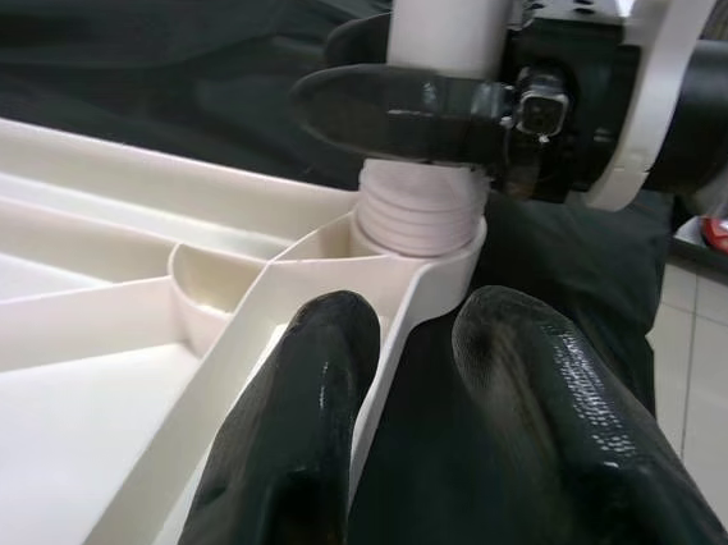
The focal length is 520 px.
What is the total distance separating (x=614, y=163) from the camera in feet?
0.45

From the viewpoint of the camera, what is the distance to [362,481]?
162 millimetres

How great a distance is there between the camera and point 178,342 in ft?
0.62

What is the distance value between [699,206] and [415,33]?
0.326ft

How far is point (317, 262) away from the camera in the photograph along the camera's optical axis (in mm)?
180

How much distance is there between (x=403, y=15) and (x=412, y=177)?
0.153 feet

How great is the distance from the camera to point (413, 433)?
17.7 centimetres

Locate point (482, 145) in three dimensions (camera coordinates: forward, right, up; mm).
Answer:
(137, 31, 33)

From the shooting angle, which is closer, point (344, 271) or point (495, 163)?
point (495, 163)

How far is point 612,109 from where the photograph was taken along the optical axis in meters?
0.13

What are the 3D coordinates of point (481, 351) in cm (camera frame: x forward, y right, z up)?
(8.8, 2.0, -1.3)

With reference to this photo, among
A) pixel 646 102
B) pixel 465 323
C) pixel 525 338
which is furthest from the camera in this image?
pixel 646 102

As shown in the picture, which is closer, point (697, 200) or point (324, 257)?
point (697, 200)

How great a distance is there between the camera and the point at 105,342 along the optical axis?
183mm

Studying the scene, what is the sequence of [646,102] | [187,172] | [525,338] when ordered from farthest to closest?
[187,172] → [646,102] → [525,338]

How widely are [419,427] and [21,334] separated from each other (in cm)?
13.9

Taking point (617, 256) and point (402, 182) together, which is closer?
point (402, 182)

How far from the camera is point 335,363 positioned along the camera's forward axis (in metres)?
0.07

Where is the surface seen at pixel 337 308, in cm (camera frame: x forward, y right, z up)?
(9.1, -0.5, -0.6)

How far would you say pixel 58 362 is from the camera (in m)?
0.18

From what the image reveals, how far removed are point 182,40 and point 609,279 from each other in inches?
13.66

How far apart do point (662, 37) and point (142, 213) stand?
206mm

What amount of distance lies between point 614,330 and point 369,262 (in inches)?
4.53
